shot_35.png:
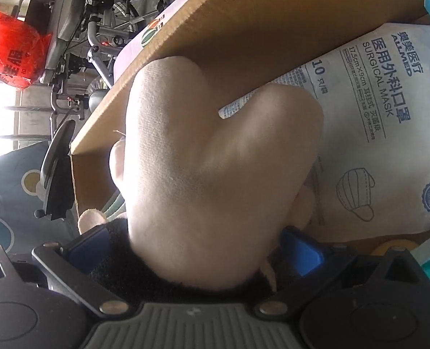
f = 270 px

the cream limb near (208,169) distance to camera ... 10.3 cm
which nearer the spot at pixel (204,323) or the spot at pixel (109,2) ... the spot at pixel (204,323)
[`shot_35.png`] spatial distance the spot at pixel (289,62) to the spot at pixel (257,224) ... 11.5 cm
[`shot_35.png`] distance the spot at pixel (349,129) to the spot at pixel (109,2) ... 66.6 cm
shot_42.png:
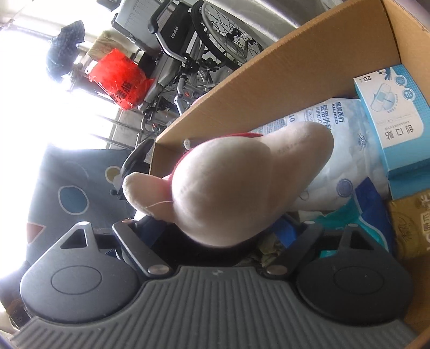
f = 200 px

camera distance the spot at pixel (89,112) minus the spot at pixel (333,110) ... 105.5 cm
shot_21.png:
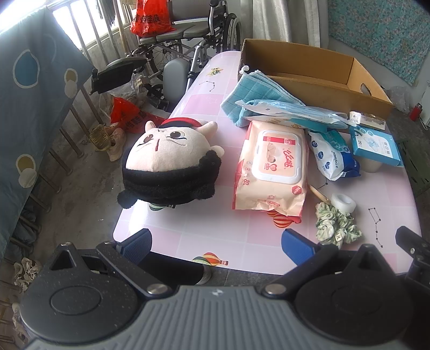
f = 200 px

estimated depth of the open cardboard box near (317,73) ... 54.1 cm
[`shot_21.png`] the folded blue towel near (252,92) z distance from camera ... 36.4 cm
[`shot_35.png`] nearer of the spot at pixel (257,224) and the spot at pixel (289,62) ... the spot at pixel (257,224)
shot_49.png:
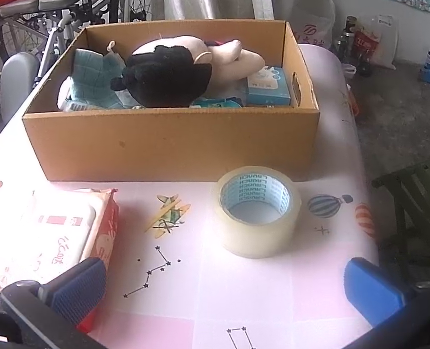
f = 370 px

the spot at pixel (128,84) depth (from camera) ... 54.6 cm
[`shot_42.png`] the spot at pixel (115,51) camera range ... 87.7 cm
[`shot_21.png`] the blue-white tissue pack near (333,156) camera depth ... 31.2 cm
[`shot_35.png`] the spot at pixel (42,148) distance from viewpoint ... 108.7 cm
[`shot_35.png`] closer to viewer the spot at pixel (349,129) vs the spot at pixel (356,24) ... the spot at pixel (356,24)
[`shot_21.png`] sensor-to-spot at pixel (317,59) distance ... 50.0 cm
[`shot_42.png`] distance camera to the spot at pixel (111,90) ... 88.6 cm
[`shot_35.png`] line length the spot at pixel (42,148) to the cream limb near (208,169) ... 127.6 cm
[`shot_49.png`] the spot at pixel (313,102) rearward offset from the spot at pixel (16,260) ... 9.0 cm
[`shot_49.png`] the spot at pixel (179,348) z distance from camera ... 34.8 cm
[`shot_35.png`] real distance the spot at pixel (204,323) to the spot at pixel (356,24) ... 17.1 cm
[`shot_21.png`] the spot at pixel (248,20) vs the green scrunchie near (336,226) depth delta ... 71.9 cm
